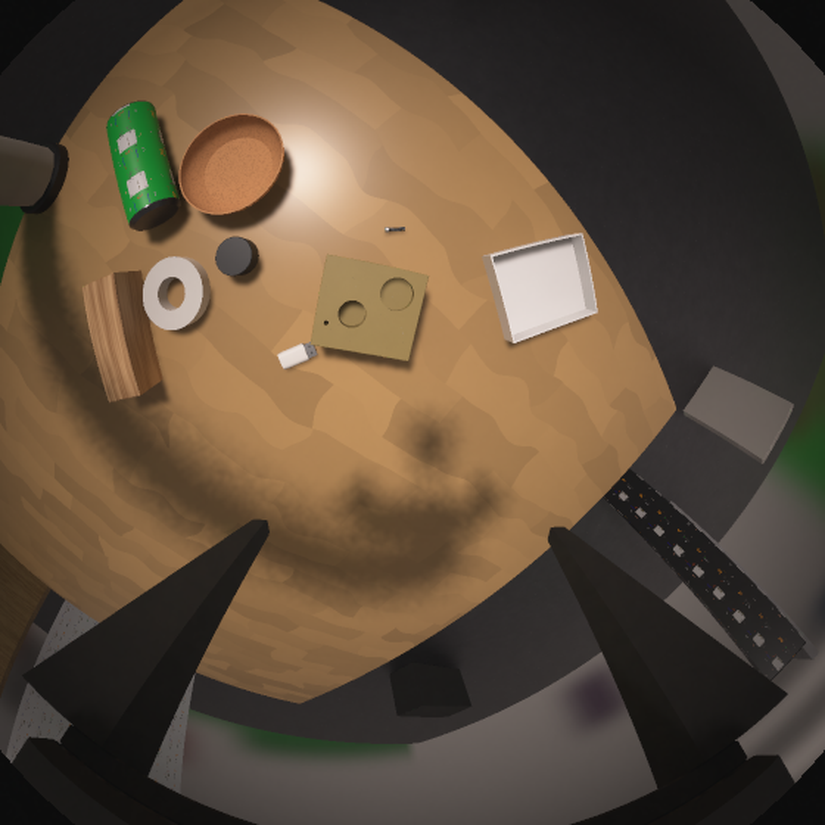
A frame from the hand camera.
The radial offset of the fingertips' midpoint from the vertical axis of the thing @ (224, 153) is 0.227 meters.
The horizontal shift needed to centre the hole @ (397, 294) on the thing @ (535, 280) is 0.160 meters.
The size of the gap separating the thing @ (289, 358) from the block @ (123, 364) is 0.137 meters.
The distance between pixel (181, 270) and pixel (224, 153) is 0.118 meters.
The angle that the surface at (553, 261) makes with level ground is 0°.
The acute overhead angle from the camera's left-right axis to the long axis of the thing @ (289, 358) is 18°.
